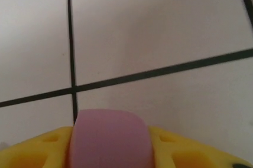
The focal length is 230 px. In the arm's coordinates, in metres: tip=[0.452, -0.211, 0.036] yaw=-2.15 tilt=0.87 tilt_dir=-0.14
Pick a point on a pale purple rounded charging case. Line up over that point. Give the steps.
Pale purple rounded charging case: at (107, 148)
Where the gripper would land: (108, 139)
Offset right in the image ≈ 0.011 m
Offset up in the image ≈ -0.001 m
Image right, in the arm's axes = (cos(yaw), sin(yaw)) = (cos(-2.15), sin(-2.15)) = (-0.547, -0.837)
Image up, in the arm's axes = (-sin(yaw), cos(yaw)) = (0.837, -0.547)
Move = offset right * image right + offset up * image up = 0.011 * (-0.547, -0.837) + (-0.001) * (0.837, -0.547) = (-0.007, -0.009) m
Target = tip + move = (0.452, -0.211) + (-0.007, -0.009) = (0.445, -0.220) m
Distance to move = sqrt((-0.007)^2 + (-0.009)^2) = 0.011 m
Lined up to begin with (within 0.02 m)? 0.011 < 0.02, so yes
